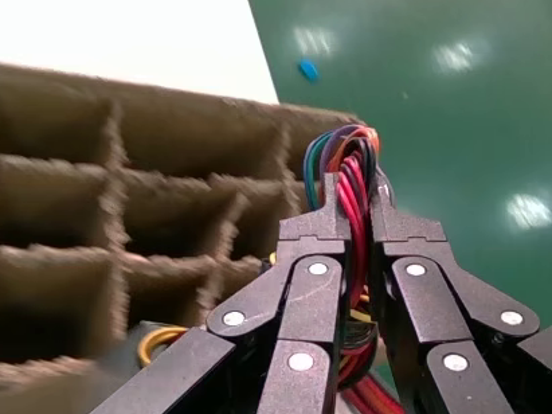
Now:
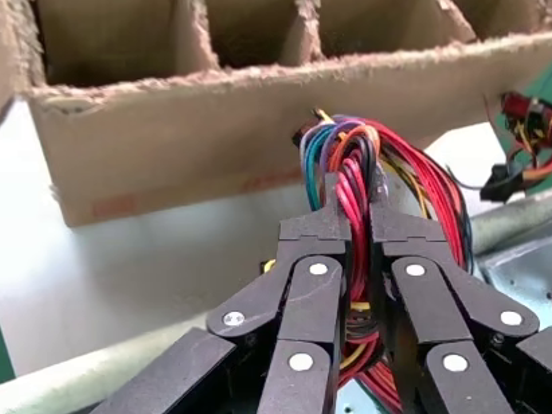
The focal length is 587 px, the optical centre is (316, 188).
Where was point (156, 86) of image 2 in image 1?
[74, 369]
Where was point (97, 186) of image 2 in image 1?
out of view
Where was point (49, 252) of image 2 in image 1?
out of view
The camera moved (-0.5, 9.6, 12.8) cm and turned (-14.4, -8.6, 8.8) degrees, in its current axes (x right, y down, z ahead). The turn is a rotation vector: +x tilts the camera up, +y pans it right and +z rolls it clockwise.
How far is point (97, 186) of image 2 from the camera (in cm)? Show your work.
Match in image 1: out of view, so can't triangulate
Depth ~ 39.9 cm
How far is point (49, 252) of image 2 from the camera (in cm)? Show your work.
Match in image 1: out of view, so can't triangulate
Depth ~ 53.4 cm
